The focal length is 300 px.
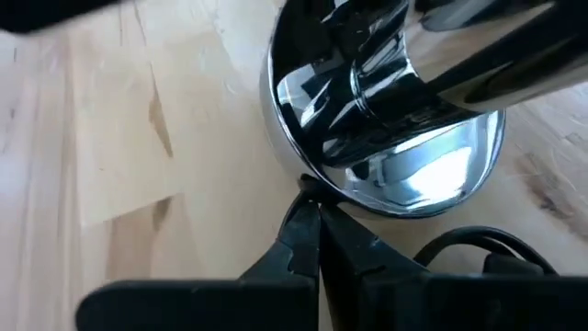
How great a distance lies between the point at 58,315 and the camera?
0.12 metres

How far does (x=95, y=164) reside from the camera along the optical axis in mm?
153

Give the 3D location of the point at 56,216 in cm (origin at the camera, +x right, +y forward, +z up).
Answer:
(-11.1, 13.8, -2.4)

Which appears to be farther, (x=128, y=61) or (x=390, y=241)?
(x=128, y=61)

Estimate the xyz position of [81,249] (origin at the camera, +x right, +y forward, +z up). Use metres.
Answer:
(-0.093, 0.129, -0.036)

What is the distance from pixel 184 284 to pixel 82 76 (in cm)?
20.9

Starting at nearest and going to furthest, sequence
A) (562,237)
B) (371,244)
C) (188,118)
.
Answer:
(371,244) → (562,237) → (188,118)

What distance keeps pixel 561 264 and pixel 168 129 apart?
0.19m

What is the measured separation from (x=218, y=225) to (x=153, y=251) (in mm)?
29

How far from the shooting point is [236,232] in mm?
128

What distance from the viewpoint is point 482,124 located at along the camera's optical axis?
12.8cm

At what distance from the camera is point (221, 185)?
14.1cm

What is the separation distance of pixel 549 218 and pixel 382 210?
74mm

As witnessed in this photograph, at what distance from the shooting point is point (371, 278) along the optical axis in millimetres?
58

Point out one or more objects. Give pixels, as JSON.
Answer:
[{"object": "silvery socket", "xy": [386, 119]}]

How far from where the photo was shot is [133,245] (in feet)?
0.42

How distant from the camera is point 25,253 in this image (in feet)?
0.43

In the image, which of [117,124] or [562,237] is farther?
[117,124]
